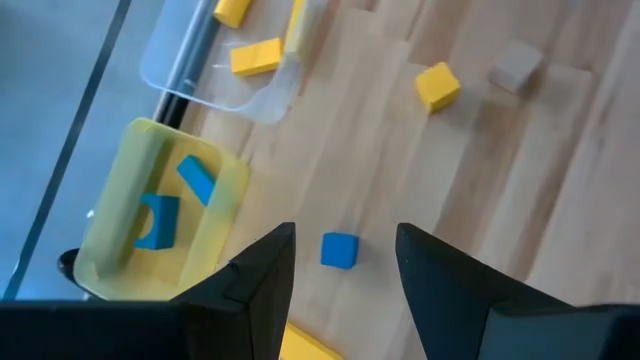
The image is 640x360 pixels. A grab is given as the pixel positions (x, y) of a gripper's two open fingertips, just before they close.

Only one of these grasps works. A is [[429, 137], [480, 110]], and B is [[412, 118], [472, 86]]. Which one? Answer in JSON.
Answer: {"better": "B", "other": "misses"}

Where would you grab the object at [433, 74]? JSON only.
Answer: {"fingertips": [[411, 105], [460, 78]]}

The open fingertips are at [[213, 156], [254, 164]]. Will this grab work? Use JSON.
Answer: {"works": false, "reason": "off_balance"}

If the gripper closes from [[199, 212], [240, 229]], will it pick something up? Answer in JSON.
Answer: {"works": true}

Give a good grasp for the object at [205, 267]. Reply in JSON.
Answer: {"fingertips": [[200, 212], [242, 221]]}

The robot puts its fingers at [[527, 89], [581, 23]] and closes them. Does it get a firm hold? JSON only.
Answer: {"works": false, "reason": "finger_hits_object"}

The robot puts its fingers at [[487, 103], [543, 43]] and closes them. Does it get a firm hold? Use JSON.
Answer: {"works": true}

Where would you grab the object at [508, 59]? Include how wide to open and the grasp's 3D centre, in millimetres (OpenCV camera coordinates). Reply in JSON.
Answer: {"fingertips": [[486, 57], [537, 85]], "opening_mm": 52, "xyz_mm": [176, -104, 299]}

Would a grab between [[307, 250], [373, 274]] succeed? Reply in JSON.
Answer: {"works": true}

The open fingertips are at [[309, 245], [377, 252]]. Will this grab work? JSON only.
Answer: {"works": true}

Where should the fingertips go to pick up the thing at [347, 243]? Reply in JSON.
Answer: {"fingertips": [[317, 246], [368, 252]]}

